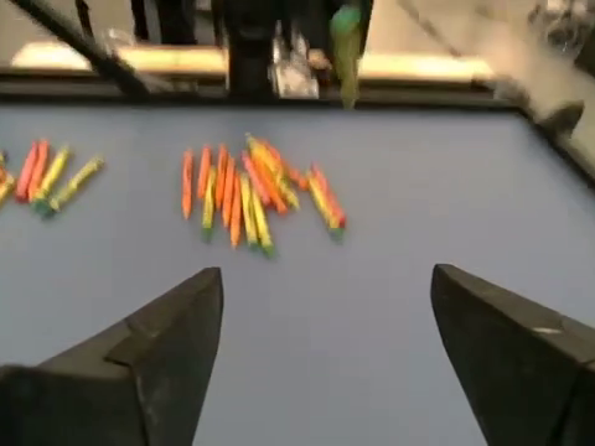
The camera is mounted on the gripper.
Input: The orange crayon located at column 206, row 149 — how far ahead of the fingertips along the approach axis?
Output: approximately 33.4 centimetres
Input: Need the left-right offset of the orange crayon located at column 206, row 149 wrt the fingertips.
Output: left 9.9 centimetres
